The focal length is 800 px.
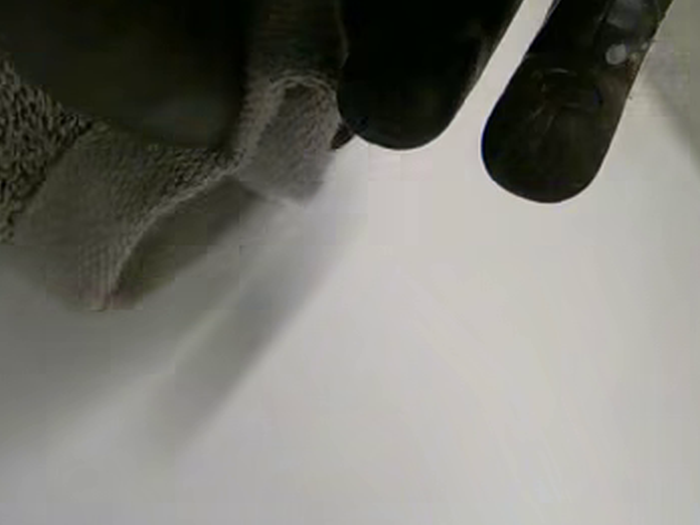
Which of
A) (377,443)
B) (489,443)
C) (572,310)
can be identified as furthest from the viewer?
(572,310)

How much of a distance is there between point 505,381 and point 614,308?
0.137 metres

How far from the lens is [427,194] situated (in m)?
0.317

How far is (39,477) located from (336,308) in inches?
4.48

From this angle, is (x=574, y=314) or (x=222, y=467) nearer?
(x=222, y=467)

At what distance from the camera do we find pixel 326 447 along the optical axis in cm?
24.3

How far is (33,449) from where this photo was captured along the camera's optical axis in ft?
0.560

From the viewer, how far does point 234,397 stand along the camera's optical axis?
219 millimetres

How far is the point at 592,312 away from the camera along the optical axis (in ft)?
1.370

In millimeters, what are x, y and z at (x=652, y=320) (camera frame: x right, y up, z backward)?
(180, -34, -488)

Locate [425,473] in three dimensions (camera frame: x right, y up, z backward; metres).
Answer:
(0.025, -0.072, -0.279)

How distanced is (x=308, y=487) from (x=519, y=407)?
0.133 meters

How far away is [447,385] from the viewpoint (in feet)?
0.984

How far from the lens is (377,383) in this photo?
0.268 m

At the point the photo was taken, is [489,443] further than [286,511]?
Yes

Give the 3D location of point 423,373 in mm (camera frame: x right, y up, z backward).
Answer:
(26, -39, -290)

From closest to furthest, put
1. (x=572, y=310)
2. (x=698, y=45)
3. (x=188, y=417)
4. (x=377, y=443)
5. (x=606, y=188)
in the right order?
(x=188, y=417)
(x=377, y=443)
(x=572, y=310)
(x=606, y=188)
(x=698, y=45)

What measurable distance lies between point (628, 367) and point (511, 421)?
0.143 meters

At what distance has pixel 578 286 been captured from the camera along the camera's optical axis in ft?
1.343

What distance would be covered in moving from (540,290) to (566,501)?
0.092m

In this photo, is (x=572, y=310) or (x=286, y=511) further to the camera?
(x=572, y=310)

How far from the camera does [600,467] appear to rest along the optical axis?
391mm

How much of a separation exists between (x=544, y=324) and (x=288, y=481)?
0.178 metres
